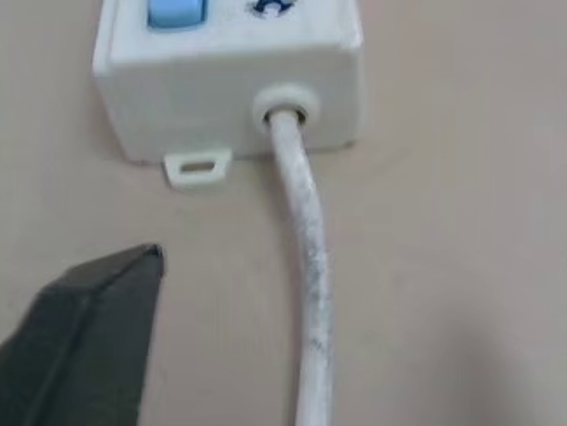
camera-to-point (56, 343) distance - 7cm
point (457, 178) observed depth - 15cm
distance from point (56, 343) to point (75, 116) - 12cm
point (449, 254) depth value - 14cm
